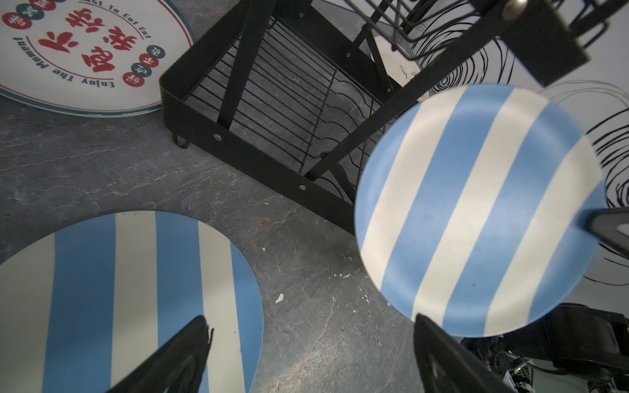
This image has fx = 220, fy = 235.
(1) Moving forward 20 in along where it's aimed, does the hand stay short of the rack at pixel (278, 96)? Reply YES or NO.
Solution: NO
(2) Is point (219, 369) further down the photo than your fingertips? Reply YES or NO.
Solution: YES
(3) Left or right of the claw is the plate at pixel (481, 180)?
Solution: right
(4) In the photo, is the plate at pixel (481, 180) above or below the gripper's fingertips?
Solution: above
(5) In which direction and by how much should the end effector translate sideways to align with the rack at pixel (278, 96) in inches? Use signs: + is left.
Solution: 1.9
